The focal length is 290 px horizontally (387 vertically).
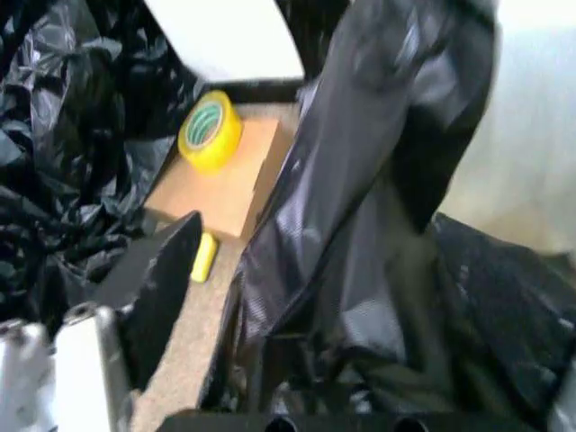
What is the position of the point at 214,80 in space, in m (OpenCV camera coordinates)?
(-0.164, -0.241, 0.689)

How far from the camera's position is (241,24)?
53.9cm

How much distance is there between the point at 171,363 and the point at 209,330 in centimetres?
8.5

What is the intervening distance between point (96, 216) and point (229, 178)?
0.967 ft

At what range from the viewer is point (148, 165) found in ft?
1.97

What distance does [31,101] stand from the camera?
49.2 centimetres

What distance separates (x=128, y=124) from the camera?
0.61 metres

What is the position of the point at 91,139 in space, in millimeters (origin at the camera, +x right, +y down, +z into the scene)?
(-362, -110, 546)

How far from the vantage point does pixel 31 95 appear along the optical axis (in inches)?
19.44

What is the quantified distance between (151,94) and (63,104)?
18.8cm

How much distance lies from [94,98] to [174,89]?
187 mm

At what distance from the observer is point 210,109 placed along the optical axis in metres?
0.59

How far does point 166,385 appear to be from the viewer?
51.5 centimetres

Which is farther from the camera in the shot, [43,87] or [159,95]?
[159,95]

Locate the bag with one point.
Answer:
[360, 271]

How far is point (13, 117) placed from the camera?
20.30 inches
